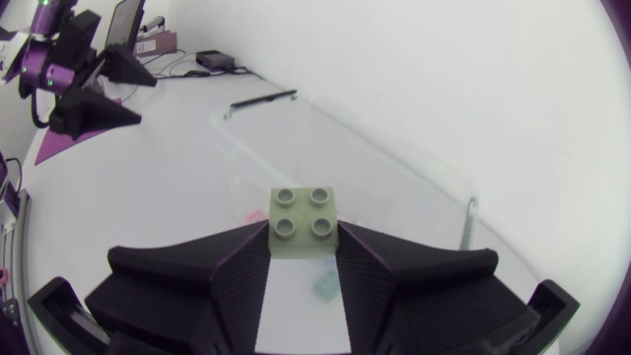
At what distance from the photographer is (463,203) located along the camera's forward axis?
7.82 inches

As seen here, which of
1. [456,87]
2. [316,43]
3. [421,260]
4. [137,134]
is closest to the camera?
[421,260]

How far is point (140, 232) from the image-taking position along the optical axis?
0.875ft

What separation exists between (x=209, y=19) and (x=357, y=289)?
1483 millimetres

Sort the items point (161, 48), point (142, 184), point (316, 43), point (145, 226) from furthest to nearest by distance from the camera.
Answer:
point (161, 48)
point (316, 43)
point (142, 184)
point (145, 226)

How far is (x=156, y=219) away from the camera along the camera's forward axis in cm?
29.3

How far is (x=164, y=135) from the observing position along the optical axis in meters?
0.463

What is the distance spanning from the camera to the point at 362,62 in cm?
54.2

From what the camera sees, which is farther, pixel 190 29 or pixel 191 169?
pixel 190 29

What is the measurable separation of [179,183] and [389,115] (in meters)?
0.508

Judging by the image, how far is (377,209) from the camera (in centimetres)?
33.7

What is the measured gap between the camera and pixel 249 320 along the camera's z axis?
65 mm

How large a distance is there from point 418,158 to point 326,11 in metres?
0.491

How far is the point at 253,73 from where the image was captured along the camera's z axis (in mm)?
898

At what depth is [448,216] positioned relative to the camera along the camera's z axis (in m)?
0.219

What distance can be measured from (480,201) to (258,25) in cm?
97.1

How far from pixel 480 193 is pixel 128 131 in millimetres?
900

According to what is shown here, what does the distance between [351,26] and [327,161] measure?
0.416 m

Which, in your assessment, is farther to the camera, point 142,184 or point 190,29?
point 190,29

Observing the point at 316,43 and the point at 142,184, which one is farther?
the point at 316,43

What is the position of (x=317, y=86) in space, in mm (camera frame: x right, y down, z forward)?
(36, -254, 681)

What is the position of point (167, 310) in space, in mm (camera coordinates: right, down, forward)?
(-27, 28, 31)

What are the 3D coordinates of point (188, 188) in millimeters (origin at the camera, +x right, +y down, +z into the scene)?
(-209, 40, 359)
